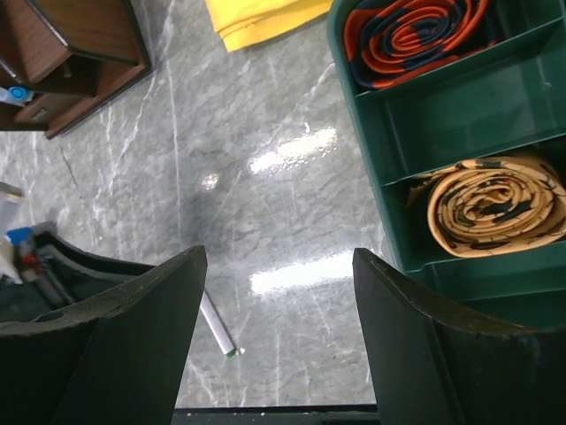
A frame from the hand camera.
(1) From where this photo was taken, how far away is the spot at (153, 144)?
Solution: 39.8 cm
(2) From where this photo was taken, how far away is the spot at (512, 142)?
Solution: 25.0 cm
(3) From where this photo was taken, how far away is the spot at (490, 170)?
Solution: 20.5 cm
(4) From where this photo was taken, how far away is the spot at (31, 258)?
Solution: 27.0 cm
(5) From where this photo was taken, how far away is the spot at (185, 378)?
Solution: 45.5 cm
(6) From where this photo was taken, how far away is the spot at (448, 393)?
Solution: 6.1 cm
